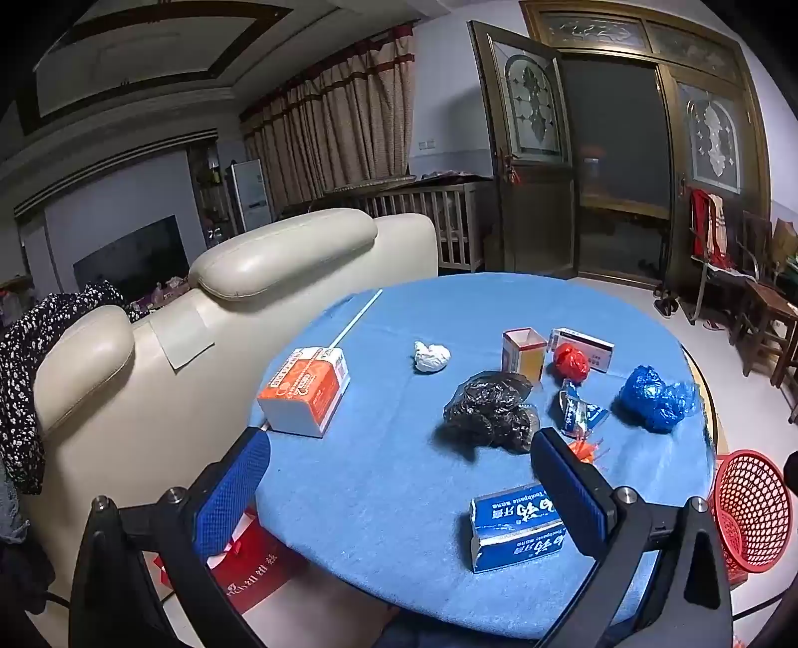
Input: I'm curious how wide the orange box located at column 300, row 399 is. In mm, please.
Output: The orange box located at column 300, row 399: about 107 mm.
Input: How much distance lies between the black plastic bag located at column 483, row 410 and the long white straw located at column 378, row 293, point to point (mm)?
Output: It's about 598 mm.
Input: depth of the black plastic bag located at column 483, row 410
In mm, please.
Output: The camera is 367 mm from the black plastic bag located at column 483, row 410.
